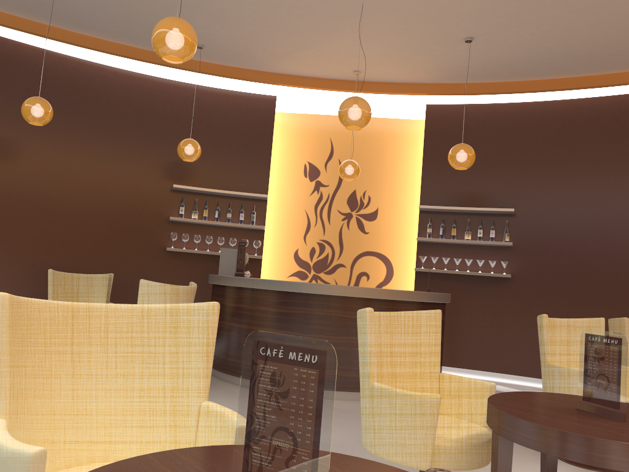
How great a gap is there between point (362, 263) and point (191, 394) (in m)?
6.74

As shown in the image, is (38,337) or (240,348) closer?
(38,337)

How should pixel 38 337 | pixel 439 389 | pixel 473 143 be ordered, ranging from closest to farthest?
pixel 38 337
pixel 439 389
pixel 473 143

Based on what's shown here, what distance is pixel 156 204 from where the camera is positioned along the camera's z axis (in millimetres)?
7591

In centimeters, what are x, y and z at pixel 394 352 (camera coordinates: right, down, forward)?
(43, 63, 296)

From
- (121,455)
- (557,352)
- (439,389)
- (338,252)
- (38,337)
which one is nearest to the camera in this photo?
(38,337)

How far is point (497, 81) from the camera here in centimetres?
737

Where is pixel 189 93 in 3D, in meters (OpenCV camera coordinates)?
(-1.79, -2.04, 7.82)

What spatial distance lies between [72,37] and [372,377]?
6.31 m

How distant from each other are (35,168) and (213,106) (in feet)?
8.26

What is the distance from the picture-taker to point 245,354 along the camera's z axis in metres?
1.08

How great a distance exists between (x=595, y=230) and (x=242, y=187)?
4.77 metres

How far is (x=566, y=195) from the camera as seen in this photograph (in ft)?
23.4

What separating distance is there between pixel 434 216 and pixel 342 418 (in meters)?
3.93

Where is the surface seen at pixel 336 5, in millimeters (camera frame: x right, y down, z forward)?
(228, -2408, 5703)

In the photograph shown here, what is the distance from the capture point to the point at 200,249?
7.74 metres

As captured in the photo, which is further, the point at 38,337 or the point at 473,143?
the point at 473,143

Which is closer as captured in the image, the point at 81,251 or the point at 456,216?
the point at 81,251

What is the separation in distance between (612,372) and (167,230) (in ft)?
20.9

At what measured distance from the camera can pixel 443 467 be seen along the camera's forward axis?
2370 millimetres

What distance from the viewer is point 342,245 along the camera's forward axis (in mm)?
8573

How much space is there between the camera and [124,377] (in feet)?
6.20

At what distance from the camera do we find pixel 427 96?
25.6ft
